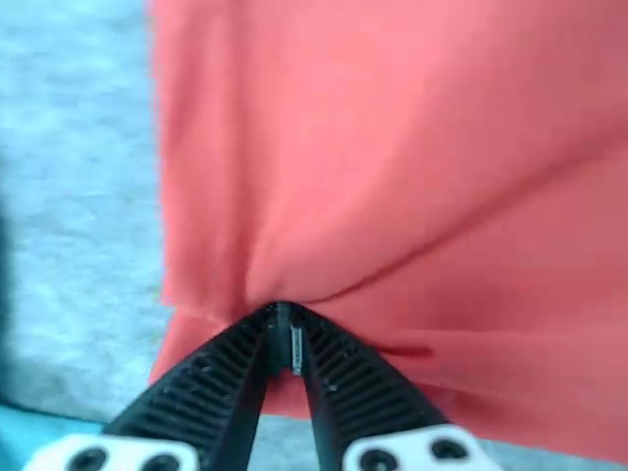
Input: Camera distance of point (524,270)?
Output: That's 11 cm.
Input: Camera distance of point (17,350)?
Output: That's 12 cm.
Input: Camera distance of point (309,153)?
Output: That's 11 cm.
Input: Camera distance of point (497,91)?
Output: That's 10 cm.
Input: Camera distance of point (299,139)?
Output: That's 11 cm.
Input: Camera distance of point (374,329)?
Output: That's 12 cm.
